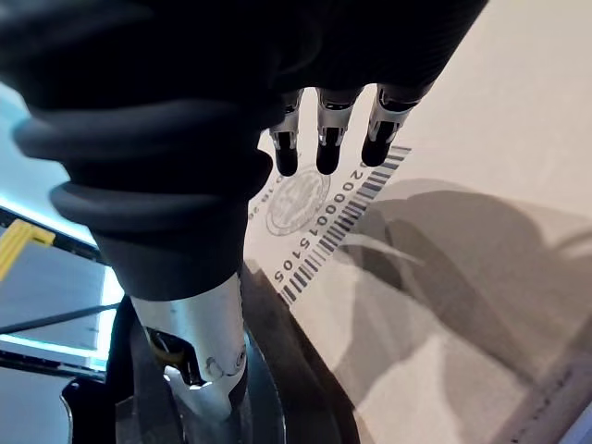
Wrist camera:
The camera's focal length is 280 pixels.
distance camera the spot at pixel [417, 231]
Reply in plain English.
That's 13.4 cm.
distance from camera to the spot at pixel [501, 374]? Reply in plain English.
Depth: 8.9 cm.
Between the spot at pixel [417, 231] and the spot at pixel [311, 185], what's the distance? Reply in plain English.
Roughly 9.8 cm in a straight line.
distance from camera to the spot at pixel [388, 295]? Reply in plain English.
Estimated at 12.9 cm.
